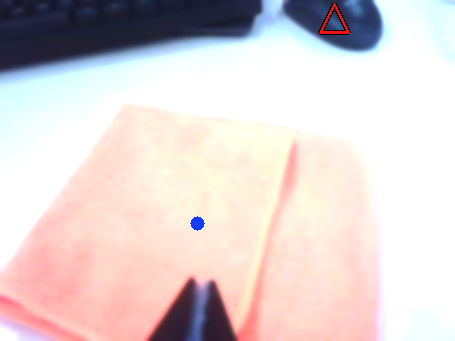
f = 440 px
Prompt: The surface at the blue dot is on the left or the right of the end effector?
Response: Left

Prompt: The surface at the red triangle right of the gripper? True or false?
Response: True

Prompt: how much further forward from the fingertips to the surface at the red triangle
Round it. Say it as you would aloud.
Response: Thirteen inches

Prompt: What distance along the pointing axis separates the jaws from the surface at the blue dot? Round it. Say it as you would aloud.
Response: Four inches

